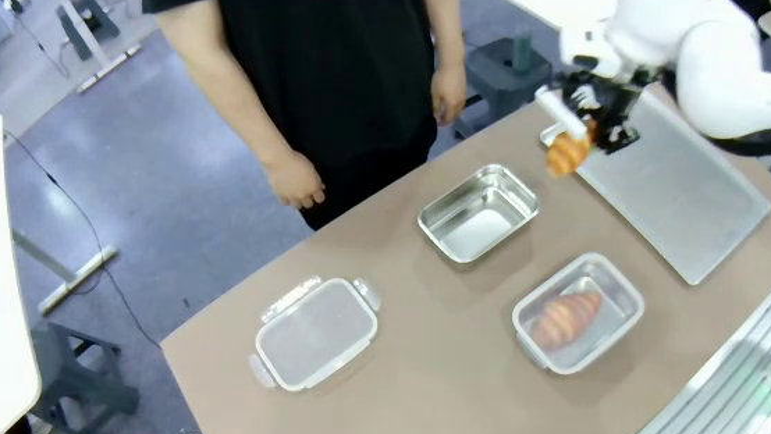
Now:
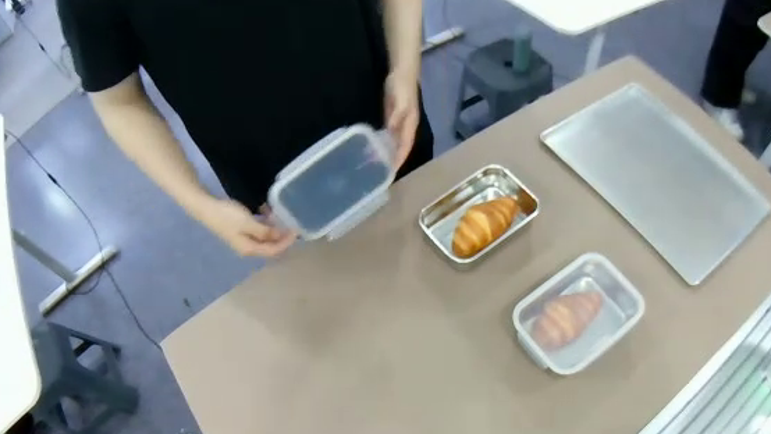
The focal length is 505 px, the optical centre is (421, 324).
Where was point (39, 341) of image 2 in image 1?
[39, 341]
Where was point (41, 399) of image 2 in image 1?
[40, 399]
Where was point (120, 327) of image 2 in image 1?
[120, 327]
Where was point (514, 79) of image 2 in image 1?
[513, 79]
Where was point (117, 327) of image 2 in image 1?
[117, 327]
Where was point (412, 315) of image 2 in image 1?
[412, 314]
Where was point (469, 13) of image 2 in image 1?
[469, 12]
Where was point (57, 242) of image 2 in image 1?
[57, 242]
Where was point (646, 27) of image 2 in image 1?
hidden
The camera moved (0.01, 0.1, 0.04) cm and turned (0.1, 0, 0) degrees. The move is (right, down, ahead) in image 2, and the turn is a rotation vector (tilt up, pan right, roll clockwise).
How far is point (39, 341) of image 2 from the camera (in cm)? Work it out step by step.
Same point in image 1: (39, 341)
Lens distortion: too large to triangulate
Depth by eye ≈ 133.7 cm
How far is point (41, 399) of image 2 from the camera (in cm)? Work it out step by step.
Same point in image 1: (40, 399)
Lens distortion: too large to triangulate
Depth by eye ≈ 130.5 cm
